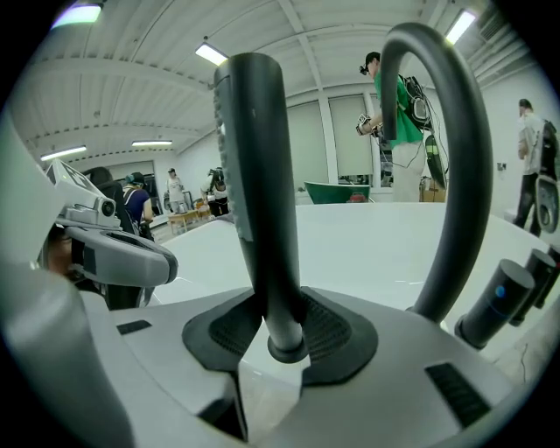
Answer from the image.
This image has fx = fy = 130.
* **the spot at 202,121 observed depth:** 287 centimetres
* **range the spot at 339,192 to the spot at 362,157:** 123 centimetres
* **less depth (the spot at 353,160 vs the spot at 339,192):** the spot at 339,192
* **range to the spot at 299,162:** 301 centimetres
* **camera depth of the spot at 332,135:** 246 centimetres
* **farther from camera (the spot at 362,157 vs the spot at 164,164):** the spot at 164,164
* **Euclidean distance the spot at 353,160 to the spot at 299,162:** 126 centimetres
